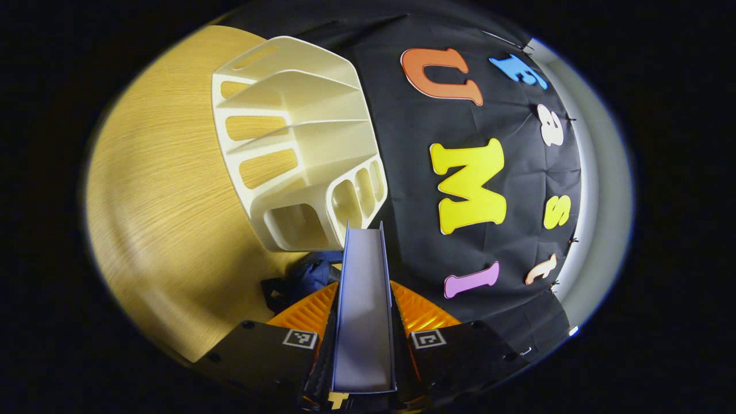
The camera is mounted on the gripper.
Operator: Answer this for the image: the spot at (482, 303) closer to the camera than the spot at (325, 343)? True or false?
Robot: false
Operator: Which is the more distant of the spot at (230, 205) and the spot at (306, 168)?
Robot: spot at (306, 168)
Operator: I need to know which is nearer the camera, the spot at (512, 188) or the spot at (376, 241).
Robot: spot at (376, 241)
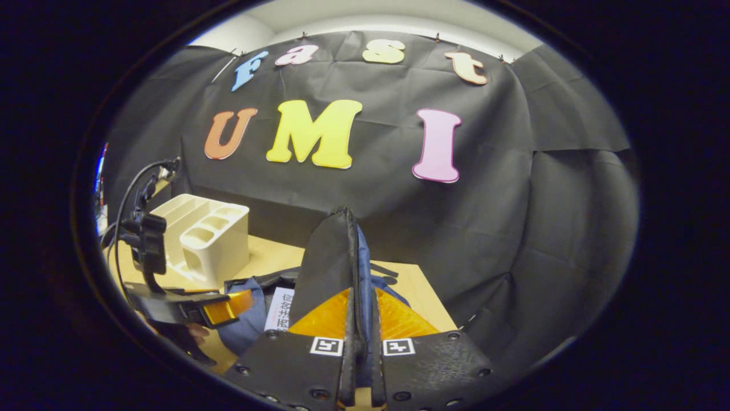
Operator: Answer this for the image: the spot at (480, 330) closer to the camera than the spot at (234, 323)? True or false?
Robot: false
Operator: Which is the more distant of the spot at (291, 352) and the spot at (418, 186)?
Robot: spot at (418, 186)
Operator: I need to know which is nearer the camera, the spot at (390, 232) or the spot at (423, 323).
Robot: spot at (423, 323)
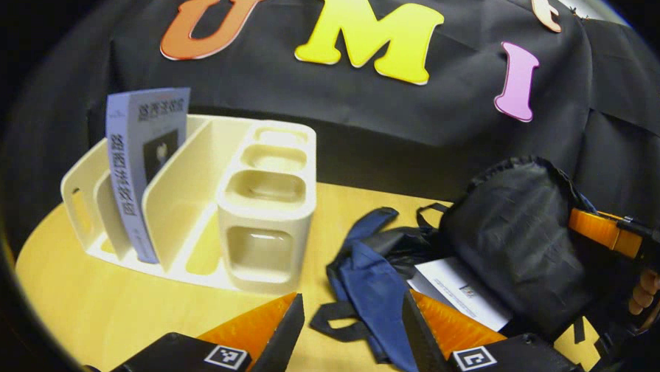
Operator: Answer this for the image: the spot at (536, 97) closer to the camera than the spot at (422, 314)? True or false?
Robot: false
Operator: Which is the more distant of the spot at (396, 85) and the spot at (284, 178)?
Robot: spot at (396, 85)
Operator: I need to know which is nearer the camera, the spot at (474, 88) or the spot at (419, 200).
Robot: spot at (474, 88)
